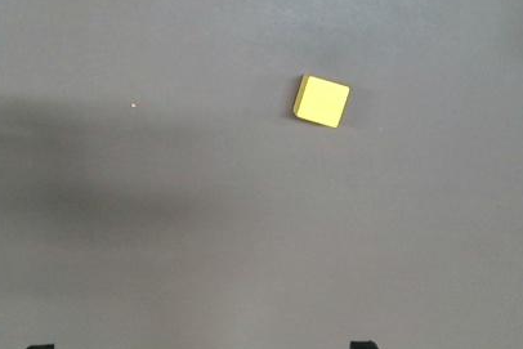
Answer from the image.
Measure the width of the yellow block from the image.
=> 5.7 cm
